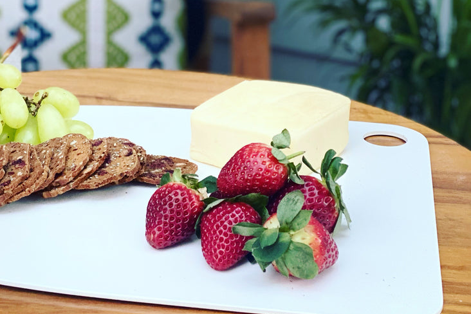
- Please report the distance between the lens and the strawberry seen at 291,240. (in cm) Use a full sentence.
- The camera is separated from the strawberry seen at 291,240 by 65.1 centimetres.
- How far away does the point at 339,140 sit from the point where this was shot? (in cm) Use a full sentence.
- From the lens, the point at 339,140 is about 80.0 centimetres away.
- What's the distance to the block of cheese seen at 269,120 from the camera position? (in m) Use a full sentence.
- Along the camera's viewing axis, the block of cheese seen at 269,120 is 0.775 metres out.
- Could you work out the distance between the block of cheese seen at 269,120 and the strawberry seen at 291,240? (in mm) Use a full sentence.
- The distance of the block of cheese seen at 269,120 from the strawberry seen at 291,240 is about 133 millimetres.
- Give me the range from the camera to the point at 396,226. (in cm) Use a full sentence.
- Looking through the camera, the point at 396,226 is about 71.4 centimetres away.
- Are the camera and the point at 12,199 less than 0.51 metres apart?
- no
